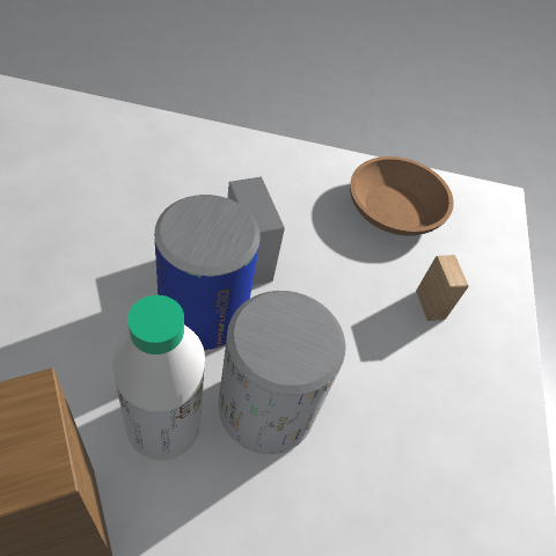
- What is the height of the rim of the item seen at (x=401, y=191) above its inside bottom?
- 0.8 in
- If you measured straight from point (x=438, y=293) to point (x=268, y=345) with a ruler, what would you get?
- 7.9 in
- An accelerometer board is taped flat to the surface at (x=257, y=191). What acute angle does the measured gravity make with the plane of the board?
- 90 deg
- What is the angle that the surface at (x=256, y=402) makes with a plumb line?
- 0 deg
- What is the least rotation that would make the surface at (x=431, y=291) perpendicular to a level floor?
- 0 deg
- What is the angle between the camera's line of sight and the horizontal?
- 53 deg
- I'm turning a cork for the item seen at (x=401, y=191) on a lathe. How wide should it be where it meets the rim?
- 3.6 in
